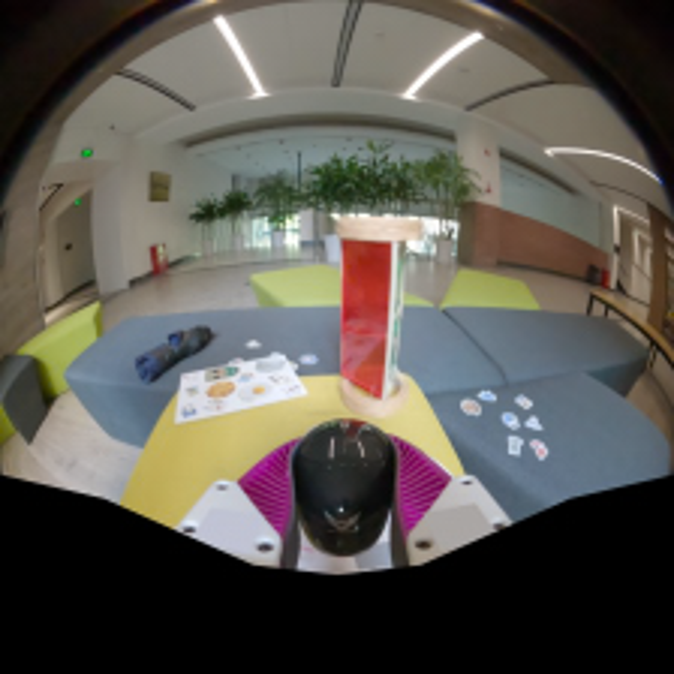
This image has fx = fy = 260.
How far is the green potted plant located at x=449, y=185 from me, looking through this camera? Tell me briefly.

I'd estimate 349.8 cm.

